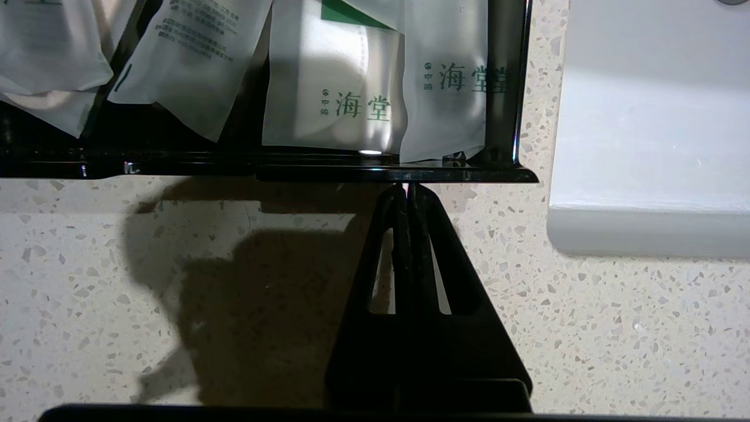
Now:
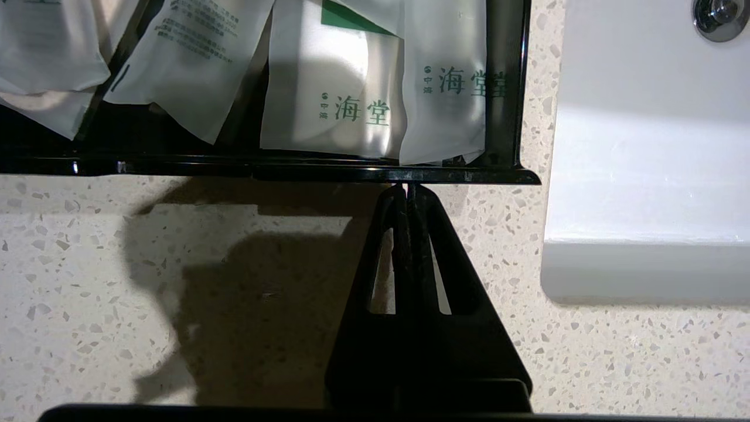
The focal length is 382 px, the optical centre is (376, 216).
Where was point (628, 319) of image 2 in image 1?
[636, 270]
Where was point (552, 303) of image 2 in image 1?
[559, 253]
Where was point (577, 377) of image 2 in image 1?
[583, 330]
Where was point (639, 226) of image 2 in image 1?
[646, 194]
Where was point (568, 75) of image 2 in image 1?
[575, 38]
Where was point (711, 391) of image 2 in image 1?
[720, 346]
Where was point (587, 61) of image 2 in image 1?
[595, 24]
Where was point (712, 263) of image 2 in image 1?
[721, 228]
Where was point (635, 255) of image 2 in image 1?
[642, 220]
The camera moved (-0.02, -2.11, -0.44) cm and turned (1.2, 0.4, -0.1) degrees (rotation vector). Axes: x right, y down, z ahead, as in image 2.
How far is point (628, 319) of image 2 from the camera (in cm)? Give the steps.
Same point in image 1: (636, 270)
Lens distortion: small
Corrected for the turn = (636, 270) rotated by (-1.2, -0.4, 0.1) degrees = (633, 278)
Shift in y = 278 − 319 = -41 px
Pixels from centre = 278 − 216 = 62 px
Depth = (focal length × move down − pixels from centre × move ahead) / shift = (382 × (-2.11) − 62 × (-0.44)) / (-41) = (-806.02 − (-27.28)) / (-41) = -778.74 / (-41) = 19.0 cm
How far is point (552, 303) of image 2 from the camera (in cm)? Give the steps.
Same point in image 1: (559, 253)
Lens distortion: small
Corrected for the turn = (559, 253) rotated by (-1.2, -0.4, 0.1) degrees = (556, 261)
Shift in y = 261 − 303 = -42 px
Pixels from centre = 261 − 216 = 45 px
Depth = (focal length × move down − pixels from centre × move ahead) / shift = (382 × (-2.11) − 45 × (-0.44)) / (-42) = (-806.02 − (-19.8)) / (-42) = -786.22 / (-42) = 18.7 cm
